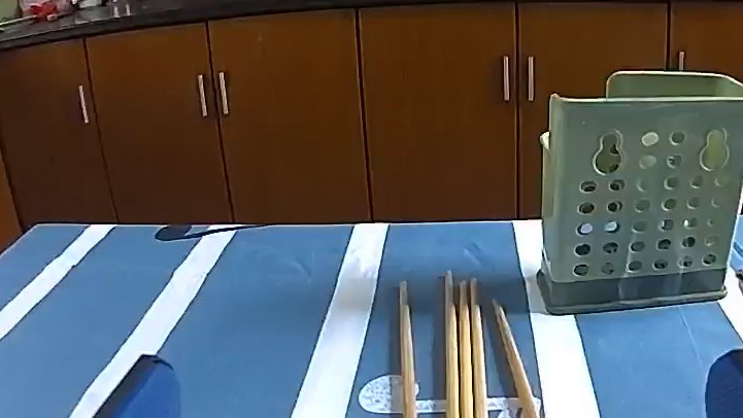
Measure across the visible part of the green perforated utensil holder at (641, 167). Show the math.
Real size ~ 15.3 cm
Edges: (649, 305), (652, 72)
Size in the image = sqrt((652 - 649)**2 + (305 - 72)**2) = 233 px
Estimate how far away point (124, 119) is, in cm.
151.7
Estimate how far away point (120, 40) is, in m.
1.44
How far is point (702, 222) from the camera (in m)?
0.38
